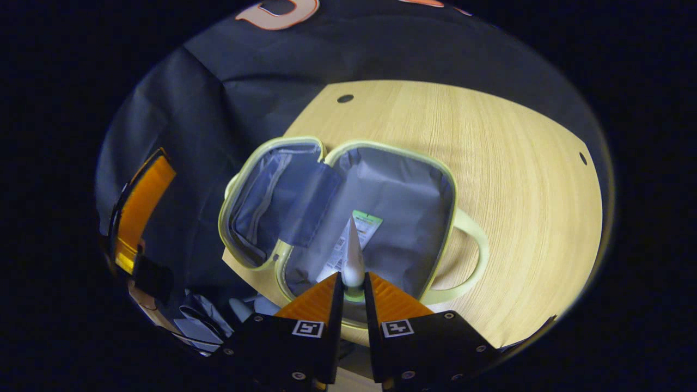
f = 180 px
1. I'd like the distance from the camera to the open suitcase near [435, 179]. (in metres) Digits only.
0.249
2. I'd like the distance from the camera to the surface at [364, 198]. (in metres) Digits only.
0.301
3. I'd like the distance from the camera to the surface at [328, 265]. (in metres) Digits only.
0.258
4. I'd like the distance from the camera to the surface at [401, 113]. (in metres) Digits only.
0.385
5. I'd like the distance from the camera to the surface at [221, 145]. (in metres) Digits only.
0.571
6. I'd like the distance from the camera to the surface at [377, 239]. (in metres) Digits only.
0.260
